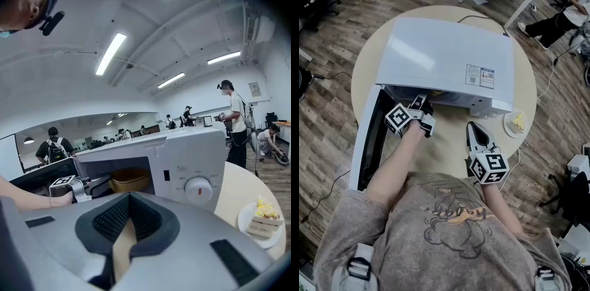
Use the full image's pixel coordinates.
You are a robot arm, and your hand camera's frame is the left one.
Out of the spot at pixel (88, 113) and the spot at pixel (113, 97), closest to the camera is the spot at pixel (88, 113).
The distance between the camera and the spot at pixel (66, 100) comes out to 1.9 metres.
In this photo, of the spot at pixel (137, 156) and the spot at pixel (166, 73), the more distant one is the spot at pixel (166, 73).
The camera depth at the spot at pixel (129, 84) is 3.5 metres.
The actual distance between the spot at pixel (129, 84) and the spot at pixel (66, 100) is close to 2.8 metres.
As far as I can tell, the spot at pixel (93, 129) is 4.4 metres from the camera.
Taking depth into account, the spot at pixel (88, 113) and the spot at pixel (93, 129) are 2.3 metres apart.
